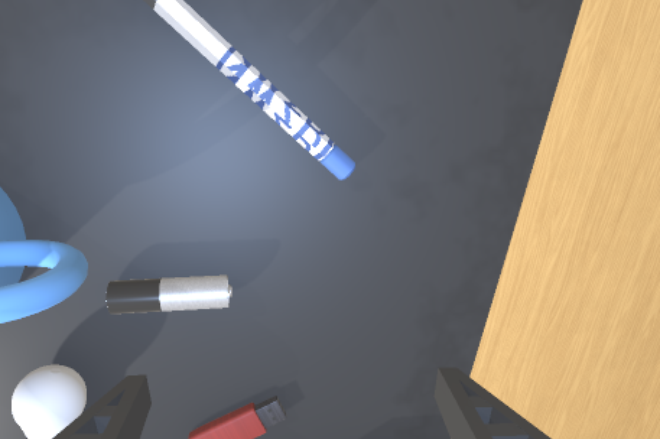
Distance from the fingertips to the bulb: 134 millimetres.
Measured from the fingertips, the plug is 138 millimetres away.
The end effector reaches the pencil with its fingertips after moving 19 millimetres to the left, 58 millimetres up and 108 millimetres forward.
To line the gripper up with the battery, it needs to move 51 millimetres to the left.
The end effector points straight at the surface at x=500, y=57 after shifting 91 millimetres to the right and 62 millimetres up.
